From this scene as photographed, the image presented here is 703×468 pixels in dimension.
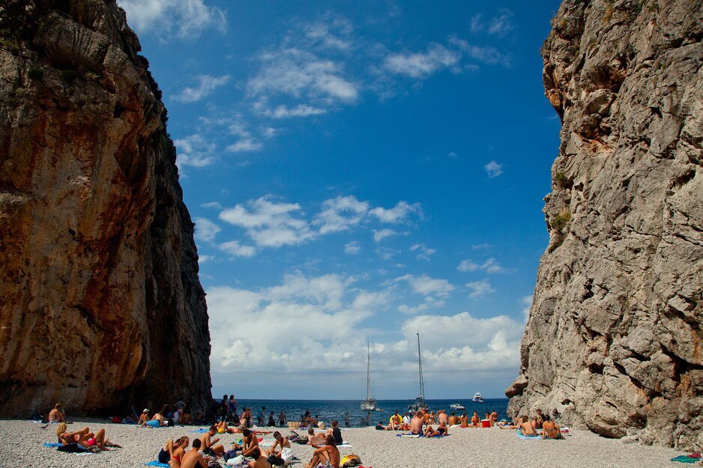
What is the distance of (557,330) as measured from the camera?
29.2 meters

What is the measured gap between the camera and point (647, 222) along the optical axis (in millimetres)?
21219

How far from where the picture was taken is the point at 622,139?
2478 centimetres

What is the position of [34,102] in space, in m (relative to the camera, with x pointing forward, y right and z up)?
(23.69, -16.11, 6.67)

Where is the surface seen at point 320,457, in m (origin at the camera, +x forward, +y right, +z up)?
(13.18, -0.88, -6.35)

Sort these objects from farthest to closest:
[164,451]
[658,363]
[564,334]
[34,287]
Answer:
[564,334], [34,287], [658,363], [164,451]

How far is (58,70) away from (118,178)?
6.45m

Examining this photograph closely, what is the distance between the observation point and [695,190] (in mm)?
18391

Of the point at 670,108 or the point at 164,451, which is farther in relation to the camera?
the point at 670,108

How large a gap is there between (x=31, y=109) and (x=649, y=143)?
30636mm

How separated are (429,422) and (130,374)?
18.7m

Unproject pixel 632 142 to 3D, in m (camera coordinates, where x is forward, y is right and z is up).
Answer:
(23.72, 14.30, 4.66)

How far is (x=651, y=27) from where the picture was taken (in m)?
24.1

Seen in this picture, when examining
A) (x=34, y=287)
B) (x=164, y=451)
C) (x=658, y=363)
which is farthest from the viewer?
(x=34, y=287)

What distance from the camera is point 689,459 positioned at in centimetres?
1509

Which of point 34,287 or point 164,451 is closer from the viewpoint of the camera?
point 164,451

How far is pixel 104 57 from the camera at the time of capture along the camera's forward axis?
85.5 feet

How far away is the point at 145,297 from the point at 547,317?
89.1 feet

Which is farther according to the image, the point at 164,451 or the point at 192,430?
the point at 192,430

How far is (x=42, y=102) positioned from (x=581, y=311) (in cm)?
3010

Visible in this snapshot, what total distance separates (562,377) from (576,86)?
19106 millimetres

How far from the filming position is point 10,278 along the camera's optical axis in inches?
853

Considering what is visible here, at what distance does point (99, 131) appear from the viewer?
25109 millimetres
